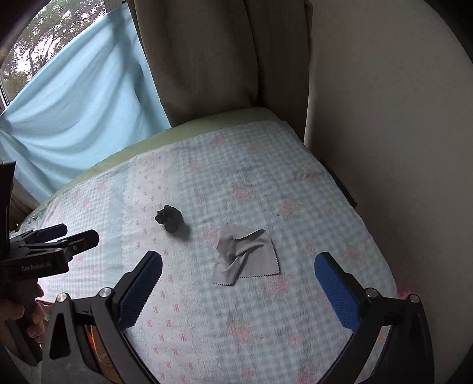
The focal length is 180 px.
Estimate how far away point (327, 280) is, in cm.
9.3
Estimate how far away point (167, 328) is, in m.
0.265
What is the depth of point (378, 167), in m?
0.380
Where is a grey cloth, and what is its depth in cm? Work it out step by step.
Position in the image: (247, 253)
Endpoints: (218, 252), (277, 262)
Apparent span = sqrt((277 - 218)^2 + (262 - 252)^2) = 60 px
Actual span: about 10.8 cm
Distance = focal length * actual span / apparent span = 180 * 10.8 / 60 = 32.4 cm
